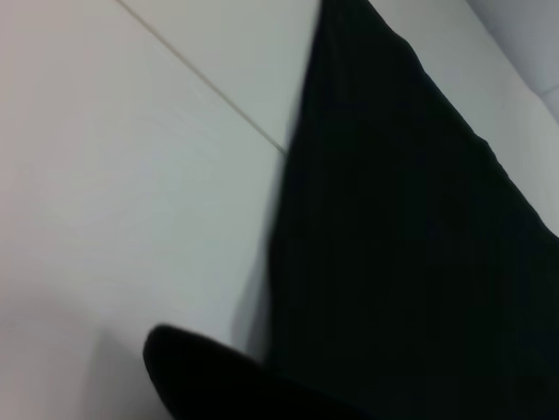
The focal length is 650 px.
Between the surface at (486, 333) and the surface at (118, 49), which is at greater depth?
the surface at (486, 333)
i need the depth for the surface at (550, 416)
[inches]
20in
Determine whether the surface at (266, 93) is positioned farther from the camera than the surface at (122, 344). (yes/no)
yes
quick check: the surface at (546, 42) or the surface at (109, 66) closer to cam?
the surface at (109, 66)
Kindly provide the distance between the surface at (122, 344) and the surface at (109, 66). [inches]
5in
